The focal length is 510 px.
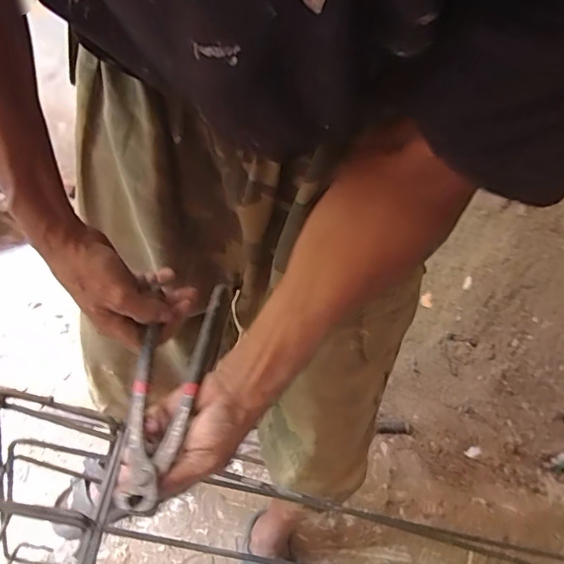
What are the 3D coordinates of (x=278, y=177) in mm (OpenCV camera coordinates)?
(-8, -86, 486)

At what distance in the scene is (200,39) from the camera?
0.866 ft

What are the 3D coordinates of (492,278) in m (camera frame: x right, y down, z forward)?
(0.478, 0.014, 1.261)

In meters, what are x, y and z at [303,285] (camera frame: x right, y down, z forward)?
(0.014, 0.009, 0.412)

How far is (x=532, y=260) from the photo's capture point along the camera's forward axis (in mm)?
1241

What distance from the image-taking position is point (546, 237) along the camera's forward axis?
1.250 metres

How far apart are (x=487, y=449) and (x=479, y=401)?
0.112 m

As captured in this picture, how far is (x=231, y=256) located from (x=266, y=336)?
0.541 ft

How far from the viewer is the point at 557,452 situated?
1.074 metres

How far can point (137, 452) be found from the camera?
38.4 centimetres

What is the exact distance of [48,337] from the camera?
137.0 cm

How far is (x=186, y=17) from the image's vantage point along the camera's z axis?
0.838 feet

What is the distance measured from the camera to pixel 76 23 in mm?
383

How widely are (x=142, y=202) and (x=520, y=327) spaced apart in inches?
39.75

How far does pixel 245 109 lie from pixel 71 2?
0.156 metres

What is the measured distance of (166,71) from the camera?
312 millimetres
